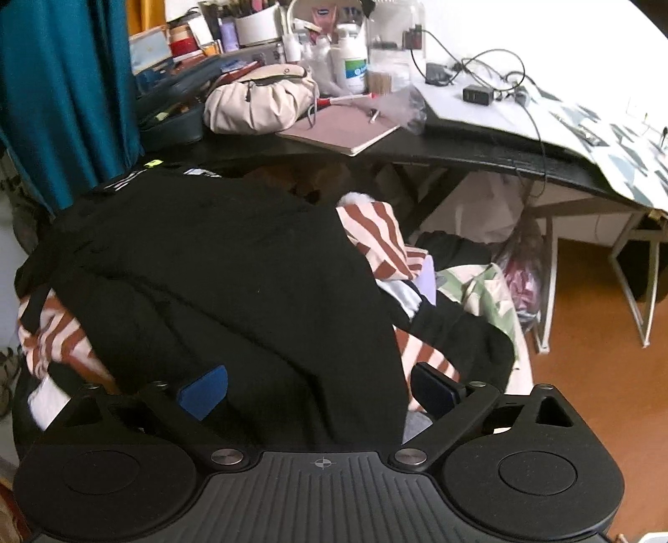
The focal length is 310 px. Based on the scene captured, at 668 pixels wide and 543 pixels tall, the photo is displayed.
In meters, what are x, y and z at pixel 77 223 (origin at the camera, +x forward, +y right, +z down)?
(0.247, -0.251, -0.073)

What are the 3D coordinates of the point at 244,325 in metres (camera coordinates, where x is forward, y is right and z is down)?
(0.226, -0.056, 0.024)

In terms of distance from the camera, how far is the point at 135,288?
21.1 centimetres

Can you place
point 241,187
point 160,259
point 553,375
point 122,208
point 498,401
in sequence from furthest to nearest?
point 553,375, point 241,187, point 122,208, point 160,259, point 498,401

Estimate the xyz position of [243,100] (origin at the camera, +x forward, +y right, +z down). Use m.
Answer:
(0.471, -0.137, -0.343)

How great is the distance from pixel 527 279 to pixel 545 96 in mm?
620

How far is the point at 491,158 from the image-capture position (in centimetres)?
43.5

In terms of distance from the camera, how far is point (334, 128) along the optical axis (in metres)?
0.502

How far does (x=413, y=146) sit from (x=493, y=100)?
0.269m

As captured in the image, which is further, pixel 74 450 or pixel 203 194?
pixel 203 194

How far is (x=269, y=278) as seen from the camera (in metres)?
0.253

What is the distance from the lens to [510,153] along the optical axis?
1.431 ft

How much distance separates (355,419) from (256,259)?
0.514ft

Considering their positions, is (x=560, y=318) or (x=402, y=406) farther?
(x=560, y=318)

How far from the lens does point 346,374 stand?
249mm

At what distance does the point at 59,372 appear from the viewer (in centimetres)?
20.0

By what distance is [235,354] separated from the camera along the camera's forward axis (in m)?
0.220

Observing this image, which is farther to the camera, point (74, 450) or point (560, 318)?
point (560, 318)

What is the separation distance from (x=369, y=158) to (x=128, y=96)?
0.483 meters

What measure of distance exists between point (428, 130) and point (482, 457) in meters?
0.565

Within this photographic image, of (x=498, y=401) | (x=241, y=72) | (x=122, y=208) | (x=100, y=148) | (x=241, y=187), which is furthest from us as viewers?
(x=241, y=72)

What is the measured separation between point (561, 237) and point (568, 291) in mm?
302

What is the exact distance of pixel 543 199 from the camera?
93.1 centimetres
